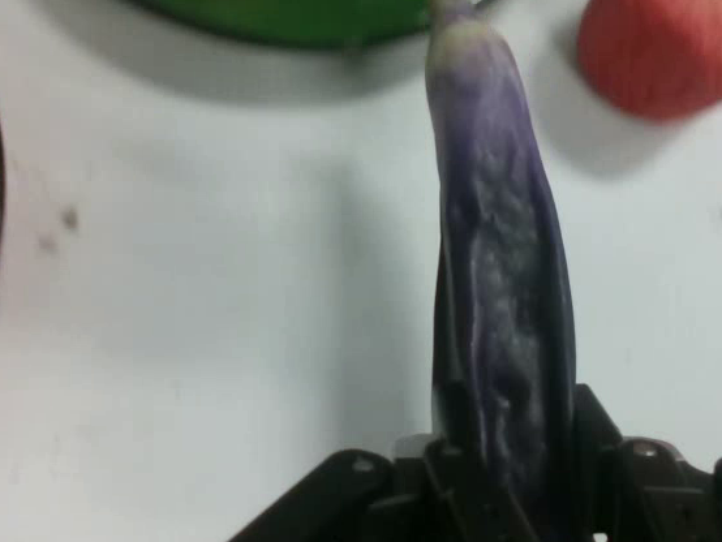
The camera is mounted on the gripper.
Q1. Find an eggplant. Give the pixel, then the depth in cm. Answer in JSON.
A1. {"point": [501, 272], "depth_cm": 16.8}

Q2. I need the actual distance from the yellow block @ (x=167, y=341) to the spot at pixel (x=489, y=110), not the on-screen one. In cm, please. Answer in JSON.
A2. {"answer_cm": null}

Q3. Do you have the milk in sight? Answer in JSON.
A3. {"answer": false}

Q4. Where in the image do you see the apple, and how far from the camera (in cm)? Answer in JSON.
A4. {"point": [683, 39], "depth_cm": 26.4}

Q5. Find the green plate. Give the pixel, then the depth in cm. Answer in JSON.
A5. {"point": [293, 4], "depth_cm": 29.5}

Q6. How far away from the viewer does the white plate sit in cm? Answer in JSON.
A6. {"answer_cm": null}

